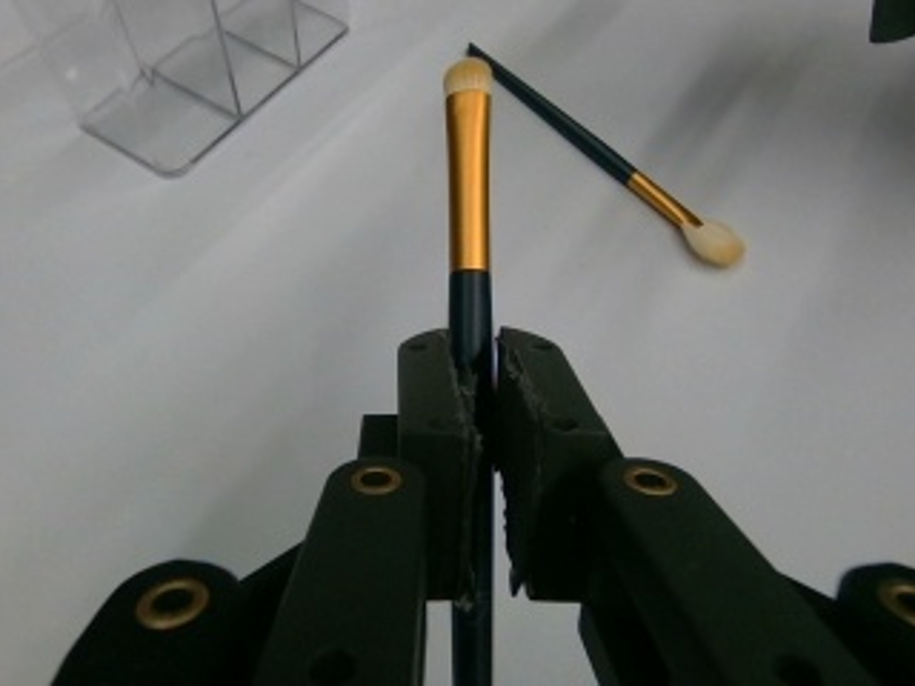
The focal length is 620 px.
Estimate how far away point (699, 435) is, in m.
0.217
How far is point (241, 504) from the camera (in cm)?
19.8
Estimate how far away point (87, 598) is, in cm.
18.3
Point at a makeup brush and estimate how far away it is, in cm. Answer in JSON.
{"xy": [713, 238], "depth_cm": 24.7}
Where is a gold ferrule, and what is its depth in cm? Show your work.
Position in the image: (467, 107)
Opposite edges: (468, 92), (468, 270)
Size in pixels = 270 - 92 = 178 px
Physical size: about 2.7 cm
Depth = focal length * physical size / size in pixels = 620 * 2.7 / 178 = 9.4 cm
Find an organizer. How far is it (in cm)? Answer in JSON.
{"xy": [170, 67], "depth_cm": 28.1}
